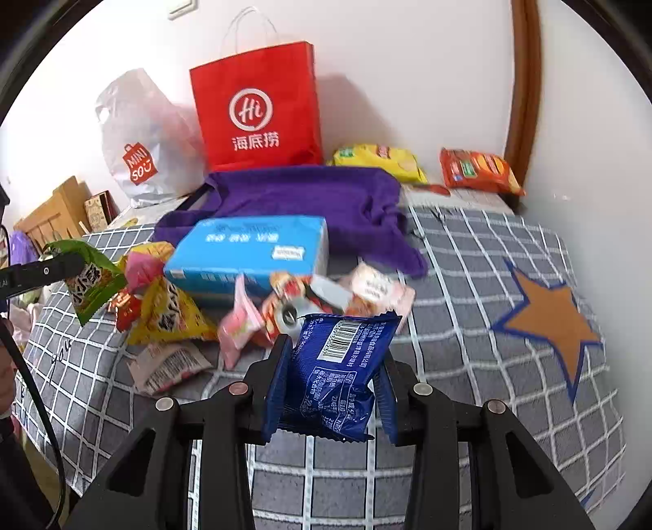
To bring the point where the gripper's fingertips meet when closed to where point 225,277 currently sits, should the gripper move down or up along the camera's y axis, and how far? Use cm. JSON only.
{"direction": "up", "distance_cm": 3.7}

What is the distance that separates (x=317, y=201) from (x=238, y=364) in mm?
275

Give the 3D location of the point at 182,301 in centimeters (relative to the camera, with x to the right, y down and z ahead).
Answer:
(-12.8, 2.1, 19.0)

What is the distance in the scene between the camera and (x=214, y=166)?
1.455ft

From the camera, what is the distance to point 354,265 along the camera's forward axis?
27.9cm

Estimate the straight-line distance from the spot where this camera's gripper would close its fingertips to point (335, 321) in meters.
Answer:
0.021

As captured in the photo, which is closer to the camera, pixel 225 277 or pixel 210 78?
pixel 225 277

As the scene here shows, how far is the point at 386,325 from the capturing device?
0.105 m

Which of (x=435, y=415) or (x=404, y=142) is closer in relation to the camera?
(x=435, y=415)

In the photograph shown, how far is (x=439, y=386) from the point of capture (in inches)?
6.75

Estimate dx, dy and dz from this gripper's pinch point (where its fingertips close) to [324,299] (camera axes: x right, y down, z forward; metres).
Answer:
(-0.005, -0.023, 0.031)

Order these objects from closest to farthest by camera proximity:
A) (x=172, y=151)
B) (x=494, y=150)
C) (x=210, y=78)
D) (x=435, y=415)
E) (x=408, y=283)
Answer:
(x=435, y=415), (x=408, y=283), (x=210, y=78), (x=172, y=151), (x=494, y=150)

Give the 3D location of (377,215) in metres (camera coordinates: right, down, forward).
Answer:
(0.056, -0.076, 0.296)

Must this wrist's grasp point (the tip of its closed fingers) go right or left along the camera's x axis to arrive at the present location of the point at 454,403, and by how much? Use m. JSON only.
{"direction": "right", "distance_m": 0.042}

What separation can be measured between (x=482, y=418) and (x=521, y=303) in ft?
0.744

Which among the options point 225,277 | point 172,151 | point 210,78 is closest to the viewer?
point 225,277

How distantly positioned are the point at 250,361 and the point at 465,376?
0.182 meters

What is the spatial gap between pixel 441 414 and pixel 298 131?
1.474 ft

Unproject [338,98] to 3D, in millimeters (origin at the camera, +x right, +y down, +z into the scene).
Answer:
(16, -388, 444)

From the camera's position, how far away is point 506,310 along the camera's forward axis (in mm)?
216

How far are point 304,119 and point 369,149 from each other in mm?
147

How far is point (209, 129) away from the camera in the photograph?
0.384 metres

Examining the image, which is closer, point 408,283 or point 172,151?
point 408,283

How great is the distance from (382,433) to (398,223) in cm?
22.7

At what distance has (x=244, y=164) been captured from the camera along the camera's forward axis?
0.439 m

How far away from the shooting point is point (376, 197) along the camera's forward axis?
1.143 ft

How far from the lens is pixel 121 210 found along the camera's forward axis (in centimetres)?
65.7
